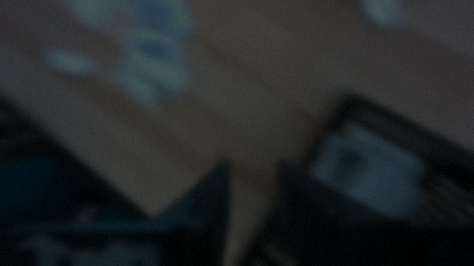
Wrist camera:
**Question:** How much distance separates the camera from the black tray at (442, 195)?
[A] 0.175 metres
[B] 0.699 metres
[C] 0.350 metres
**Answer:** A

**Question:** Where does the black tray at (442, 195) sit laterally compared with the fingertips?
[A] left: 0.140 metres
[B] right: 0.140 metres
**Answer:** B

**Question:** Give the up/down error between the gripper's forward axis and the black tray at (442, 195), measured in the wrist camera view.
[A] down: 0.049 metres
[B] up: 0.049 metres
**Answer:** A

